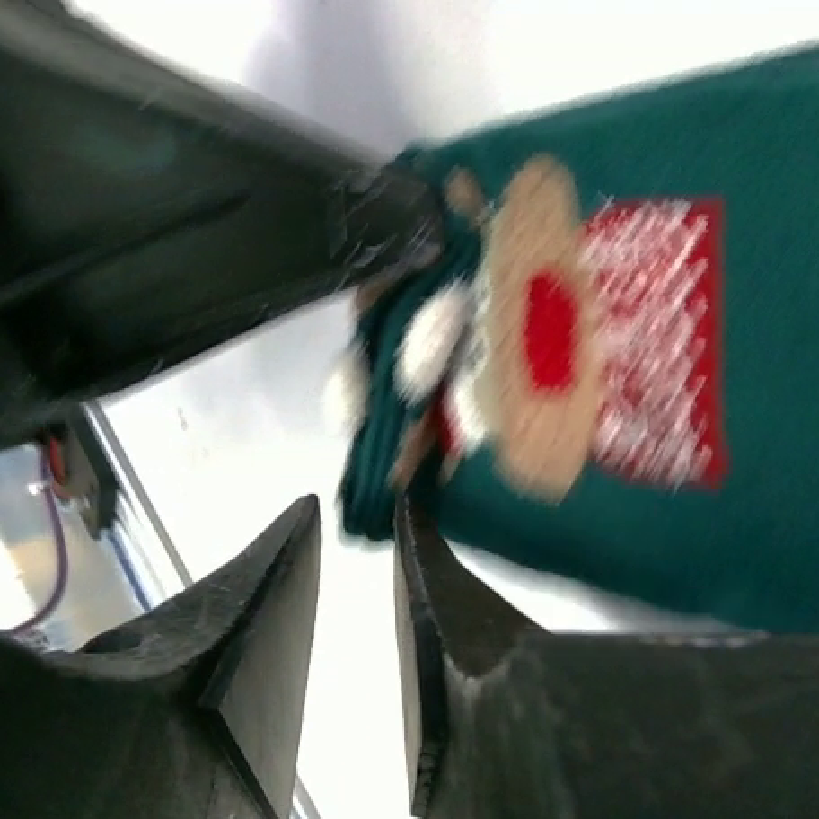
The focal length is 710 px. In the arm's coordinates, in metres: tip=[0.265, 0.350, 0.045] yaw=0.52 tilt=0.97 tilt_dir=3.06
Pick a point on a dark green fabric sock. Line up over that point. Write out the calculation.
Dark green fabric sock: pixel (816, 144)
Spot straight below the gripper: (373, 508)
Offset right in the image ≈ 0.066 m
Offset up in the image ≈ 0.074 m
Image right, in the arm's axes = (cos(yaw), sin(yaw)) = (cos(0.52), sin(0.52)) = (0.868, 0.497)
Image up, in the arm's axes = (-sin(yaw), cos(yaw)) = (-0.497, 0.868)
Move = offset right × image right + offset up × image up = 0.066 × (0.868, 0.497) + 0.074 × (-0.497, 0.868) = (0.021, 0.097) m
Target = tip + move = (0.265, 0.350) + (0.021, 0.097) = (0.286, 0.447) m
Distance to move = √(0.021² + 0.097²) = 0.099 m
Lined up already (within 0.02 m)? 0.099 ≥ 0.02, so no
